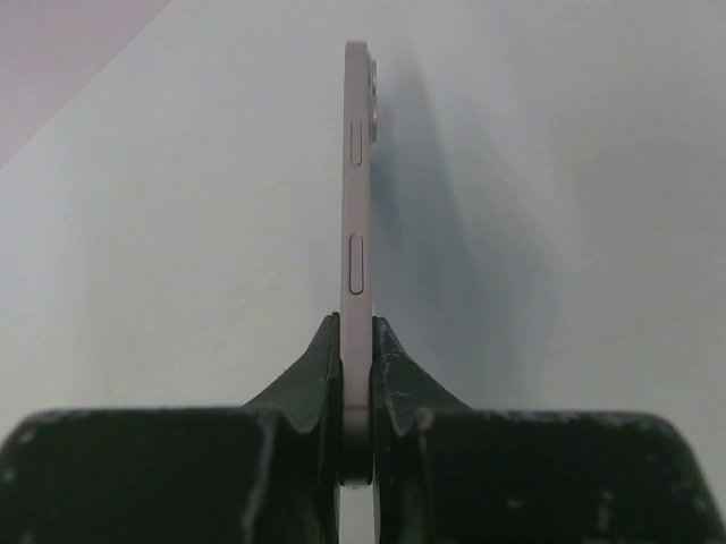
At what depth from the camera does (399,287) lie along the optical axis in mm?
196

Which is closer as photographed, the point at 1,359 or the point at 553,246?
the point at 553,246

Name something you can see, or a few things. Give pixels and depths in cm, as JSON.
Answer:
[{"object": "phone", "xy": [360, 227], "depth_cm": 12.5}]

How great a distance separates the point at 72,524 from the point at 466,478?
2.7 cm

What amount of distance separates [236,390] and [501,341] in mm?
143

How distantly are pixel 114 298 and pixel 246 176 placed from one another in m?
0.136

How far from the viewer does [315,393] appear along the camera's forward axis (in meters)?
0.086

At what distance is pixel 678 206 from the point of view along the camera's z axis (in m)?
0.149

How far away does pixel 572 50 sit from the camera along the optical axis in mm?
173

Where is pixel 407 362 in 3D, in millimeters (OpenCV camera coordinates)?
(10, 20, 104)

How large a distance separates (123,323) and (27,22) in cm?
20.8

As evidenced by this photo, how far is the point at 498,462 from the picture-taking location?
3.1 cm

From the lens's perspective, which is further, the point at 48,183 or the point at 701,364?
the point at 48,183

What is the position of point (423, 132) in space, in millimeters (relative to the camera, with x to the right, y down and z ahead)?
(26, -65, 201)

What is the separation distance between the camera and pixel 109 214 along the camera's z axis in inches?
12.45

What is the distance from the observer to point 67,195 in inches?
13.76

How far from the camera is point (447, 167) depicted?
0.632 feet

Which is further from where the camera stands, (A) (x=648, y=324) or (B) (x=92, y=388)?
(B) (x=92, y=388)
